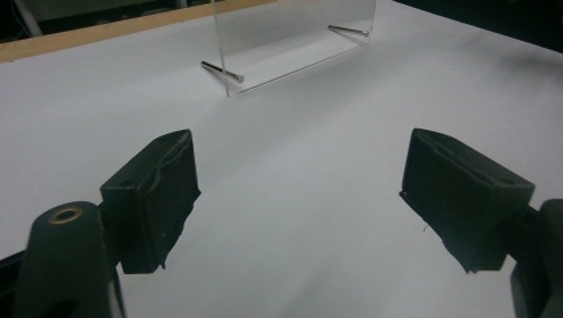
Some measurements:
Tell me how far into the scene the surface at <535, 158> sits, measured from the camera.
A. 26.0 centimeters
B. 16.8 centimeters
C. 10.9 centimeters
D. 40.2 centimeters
A.
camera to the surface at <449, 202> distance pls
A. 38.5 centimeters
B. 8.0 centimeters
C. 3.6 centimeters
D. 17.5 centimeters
B.
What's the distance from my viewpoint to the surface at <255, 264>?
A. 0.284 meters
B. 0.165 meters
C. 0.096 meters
B.
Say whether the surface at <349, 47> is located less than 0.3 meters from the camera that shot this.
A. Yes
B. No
B.
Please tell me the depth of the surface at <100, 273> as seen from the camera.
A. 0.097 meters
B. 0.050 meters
B.
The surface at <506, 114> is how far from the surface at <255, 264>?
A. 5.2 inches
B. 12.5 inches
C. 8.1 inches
B.
